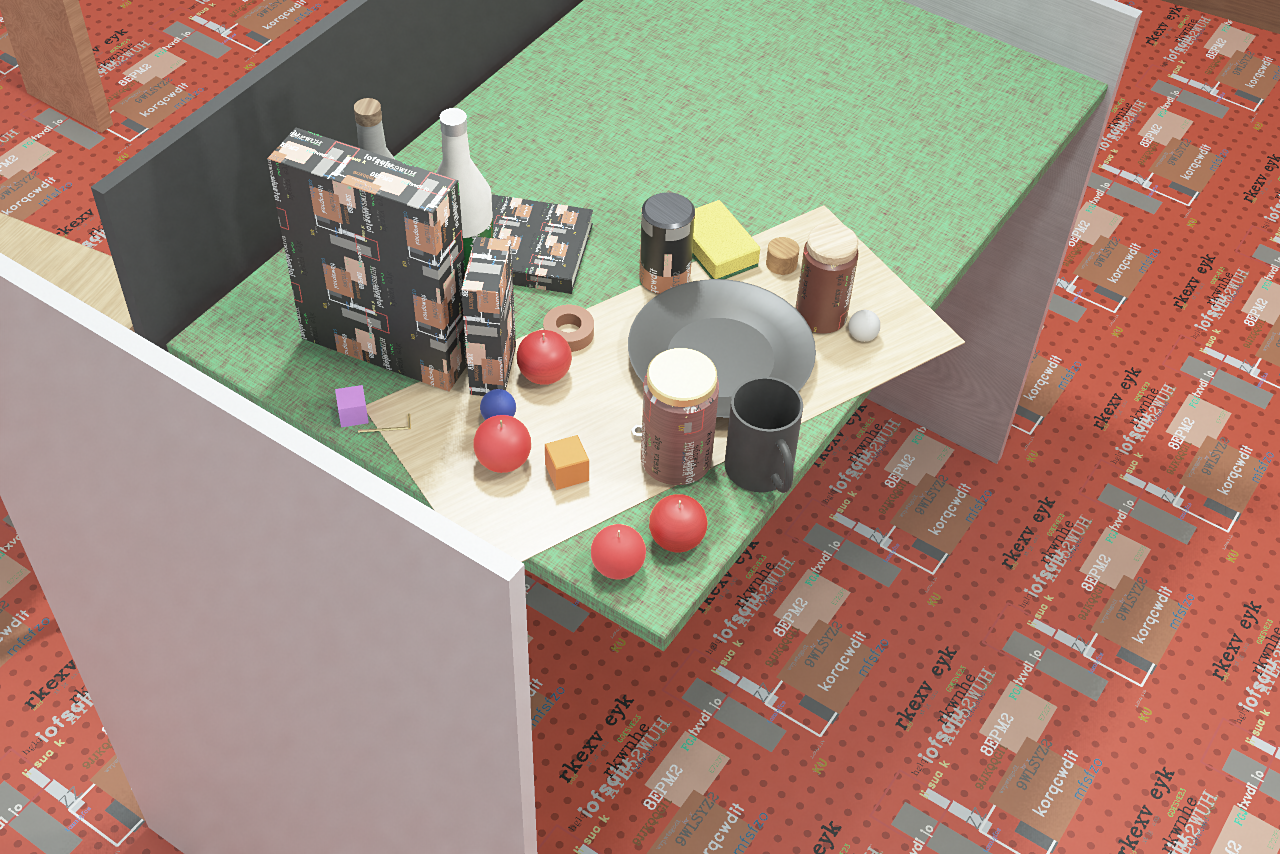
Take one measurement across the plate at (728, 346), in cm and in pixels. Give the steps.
Physical span ≈ 22.8 cm
Endpoints: (643, 307), (805, 382)
Apparent span = √((805 - 643)² + (382 - 307)²) = 179 px
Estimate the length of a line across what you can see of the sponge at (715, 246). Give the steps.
Physical span ≈ 7.8 cm
Endpoints: (697, 262), (741, 225)
Apparent span = √((741 - 697)² + (262 - 225)²) = 57 px
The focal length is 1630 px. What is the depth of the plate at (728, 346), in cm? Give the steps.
Depth = focal length · physical span / apparent span = 1630 · 22.8 / 179 = 207.6 cm
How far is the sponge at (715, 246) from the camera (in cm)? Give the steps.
Depth = focal length · physical span / apparent span = 1630 · 7.8 / 57 = 223.1 cm
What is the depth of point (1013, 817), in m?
2.590
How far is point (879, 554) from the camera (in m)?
2.914
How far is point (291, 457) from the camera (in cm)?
135.8
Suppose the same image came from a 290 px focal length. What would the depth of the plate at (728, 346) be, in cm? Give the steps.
Depth = focal length · physical span / apparent span = 290 · 22.8 / 179 = 36.9 cm
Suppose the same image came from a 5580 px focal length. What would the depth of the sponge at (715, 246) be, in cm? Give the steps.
Depth = focal length · physical span / apparent span = 5580 · 7.8 / 57 = 763.6 cm
